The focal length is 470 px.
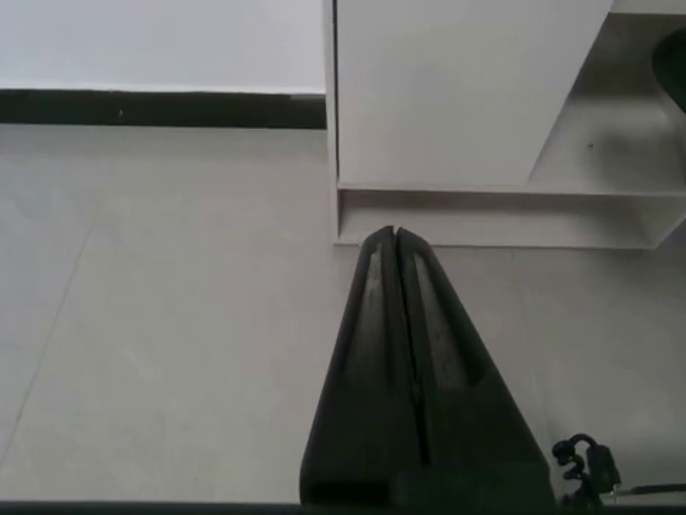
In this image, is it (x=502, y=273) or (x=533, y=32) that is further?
(x=502, y=273)

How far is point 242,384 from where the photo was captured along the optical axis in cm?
64.4

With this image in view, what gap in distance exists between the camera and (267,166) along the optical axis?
0.860 metres

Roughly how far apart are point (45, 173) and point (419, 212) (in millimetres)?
660

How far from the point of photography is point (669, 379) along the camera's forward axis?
0.662 m

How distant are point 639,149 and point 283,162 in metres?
0.585

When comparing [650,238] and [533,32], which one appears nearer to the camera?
[533,32]

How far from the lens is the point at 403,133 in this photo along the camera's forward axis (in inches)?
22.49

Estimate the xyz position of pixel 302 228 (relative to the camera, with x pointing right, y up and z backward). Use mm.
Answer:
(-69, 48, -790)

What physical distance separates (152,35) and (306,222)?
39.4 centimetres

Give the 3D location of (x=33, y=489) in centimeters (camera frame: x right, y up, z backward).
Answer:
(-36.8, -27.7, -55.7)

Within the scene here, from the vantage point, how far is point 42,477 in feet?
1.883

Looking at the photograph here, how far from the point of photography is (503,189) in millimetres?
655

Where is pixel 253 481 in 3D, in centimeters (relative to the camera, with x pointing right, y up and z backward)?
(-11.1, -27.8, -57.7)

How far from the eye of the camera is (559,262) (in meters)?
0.770

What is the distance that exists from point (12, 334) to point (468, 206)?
2.366 feet

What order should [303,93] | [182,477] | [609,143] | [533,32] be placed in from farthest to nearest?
[303,93]
[609,143]
[182,477]
[533,32]

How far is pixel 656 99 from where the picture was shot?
2.419ft

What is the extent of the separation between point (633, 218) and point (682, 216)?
3.38 inches

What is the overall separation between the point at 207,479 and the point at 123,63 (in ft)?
2.246

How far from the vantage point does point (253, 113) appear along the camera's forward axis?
886mm

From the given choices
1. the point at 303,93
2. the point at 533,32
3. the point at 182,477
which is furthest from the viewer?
the point at 303,93
